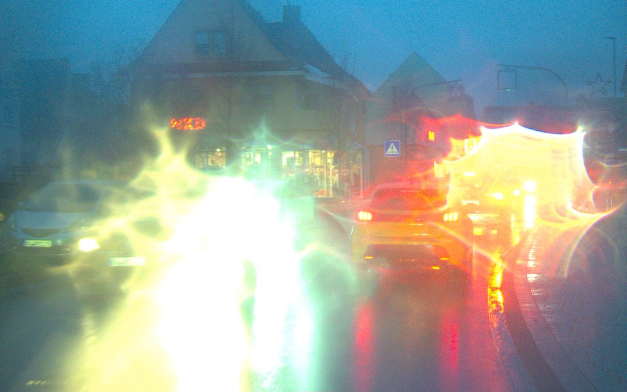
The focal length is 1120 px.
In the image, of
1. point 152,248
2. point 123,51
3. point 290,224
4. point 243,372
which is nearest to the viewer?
point 243,372

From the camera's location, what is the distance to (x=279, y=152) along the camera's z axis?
60.4m

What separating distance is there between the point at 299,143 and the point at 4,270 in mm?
44713

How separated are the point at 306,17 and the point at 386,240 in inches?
2281

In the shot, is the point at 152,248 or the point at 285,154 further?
the point at 285,154

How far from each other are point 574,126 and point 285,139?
1947 cm

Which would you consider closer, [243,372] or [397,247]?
[243,372]

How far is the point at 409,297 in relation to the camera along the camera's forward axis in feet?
51.3

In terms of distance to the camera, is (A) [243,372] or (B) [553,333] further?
(B) [553,333]

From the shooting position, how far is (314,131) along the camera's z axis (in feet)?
198

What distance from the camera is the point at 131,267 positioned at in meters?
15.1

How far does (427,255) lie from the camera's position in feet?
51.4

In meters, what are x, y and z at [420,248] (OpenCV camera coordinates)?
(1.53, 0.78, 15.68)

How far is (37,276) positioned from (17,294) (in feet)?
10.4

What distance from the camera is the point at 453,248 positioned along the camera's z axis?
15.7 meters

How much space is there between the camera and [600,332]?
10598 millimetres

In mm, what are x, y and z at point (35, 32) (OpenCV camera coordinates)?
(-4289, -2461, 17362)

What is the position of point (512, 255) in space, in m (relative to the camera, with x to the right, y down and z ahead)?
(4.76, 1.49, 26.48)

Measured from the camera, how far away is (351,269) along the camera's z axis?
15665 millimetres

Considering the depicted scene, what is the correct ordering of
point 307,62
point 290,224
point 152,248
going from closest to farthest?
point 152,248 < point 290,224 < point 307,62

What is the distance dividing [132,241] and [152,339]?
1343 mm

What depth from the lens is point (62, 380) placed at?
838cm

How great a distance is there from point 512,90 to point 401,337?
31.3m
